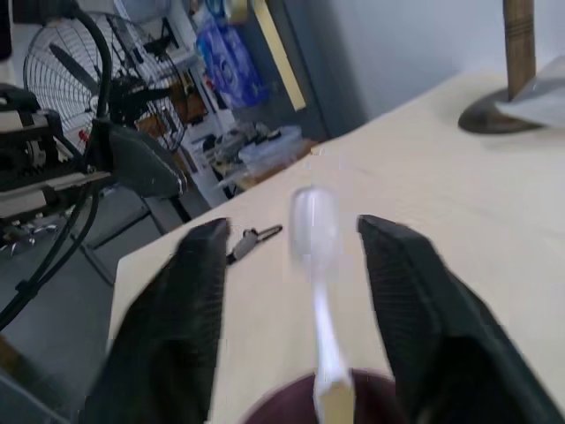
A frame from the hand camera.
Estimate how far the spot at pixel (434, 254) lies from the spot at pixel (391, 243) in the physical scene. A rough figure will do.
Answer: The segment joining the spot at pixel (391, 243) and the spot at pixel (434, 254) has a length of 10 millimetres.
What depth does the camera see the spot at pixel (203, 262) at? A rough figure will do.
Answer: From the look of it, the spot at pixel (203, 262) is 73 millimetres from the camera.
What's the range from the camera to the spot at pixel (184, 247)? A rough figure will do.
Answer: The spot at pixel (184, 247) is at a depth of 77 millimetres.
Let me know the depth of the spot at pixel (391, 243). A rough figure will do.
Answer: The spot at pixel (391, 243) lies at roughly 78 millimetres from the camera.
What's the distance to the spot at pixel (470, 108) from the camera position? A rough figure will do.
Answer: The spot at pixel (470, 108) is at a depth of 573 millimetres.
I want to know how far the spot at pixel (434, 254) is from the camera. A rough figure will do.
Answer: The spot at pixel (434, 254) sits 72 millimetres from the camera.
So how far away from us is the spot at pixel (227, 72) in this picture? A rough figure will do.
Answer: The range from the camera to the spot at pixel (227, 72) is 1185 millimetres.
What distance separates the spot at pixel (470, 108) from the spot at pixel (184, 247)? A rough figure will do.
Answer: The Euclidean distance from the spot at pixel (470, 108) to the spot at pixel (184, 247) measures 626 millimetres.
